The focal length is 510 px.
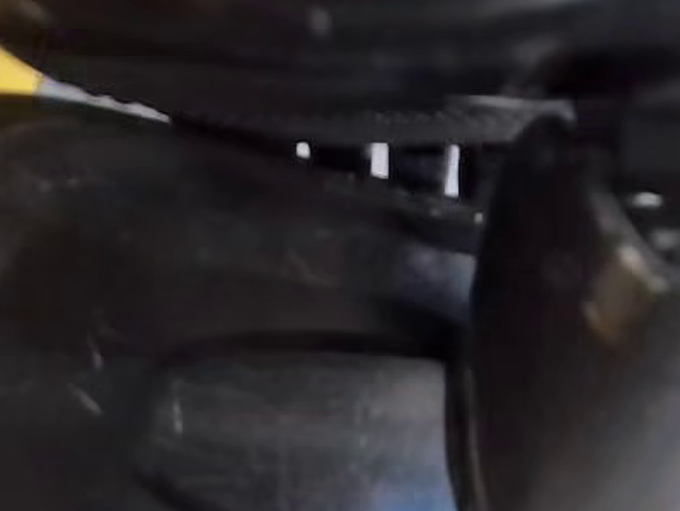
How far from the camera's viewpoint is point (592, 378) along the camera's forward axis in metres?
0.054

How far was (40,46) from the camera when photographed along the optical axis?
2.26 inches

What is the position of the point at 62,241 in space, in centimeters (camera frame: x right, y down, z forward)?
(-4.4, -0.2, 8.5)

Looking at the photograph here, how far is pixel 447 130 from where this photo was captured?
0.069 m

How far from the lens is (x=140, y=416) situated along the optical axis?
0.089 meters

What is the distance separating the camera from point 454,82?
0.050 m

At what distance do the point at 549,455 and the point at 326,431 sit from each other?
40mm

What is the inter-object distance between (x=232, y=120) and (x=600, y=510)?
69 millimetres

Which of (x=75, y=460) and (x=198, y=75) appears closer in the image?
(x=198, y=75)

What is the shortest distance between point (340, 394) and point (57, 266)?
50 millimetres

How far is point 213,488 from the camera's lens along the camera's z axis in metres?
0.090

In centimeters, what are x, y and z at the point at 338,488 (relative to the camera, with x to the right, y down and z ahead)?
(0.0, 4.1, 9.1)

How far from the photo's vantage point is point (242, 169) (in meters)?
0.089

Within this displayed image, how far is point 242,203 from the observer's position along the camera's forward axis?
0.088 meters

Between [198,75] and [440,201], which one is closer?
[198,75]

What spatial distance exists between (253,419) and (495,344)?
0.045 m

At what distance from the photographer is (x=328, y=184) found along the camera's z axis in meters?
0.089

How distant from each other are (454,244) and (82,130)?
0.065 m

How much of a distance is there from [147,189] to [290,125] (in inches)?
1.30

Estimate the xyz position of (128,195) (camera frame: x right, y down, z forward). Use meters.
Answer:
(-0.034, -0.010, 0.086)
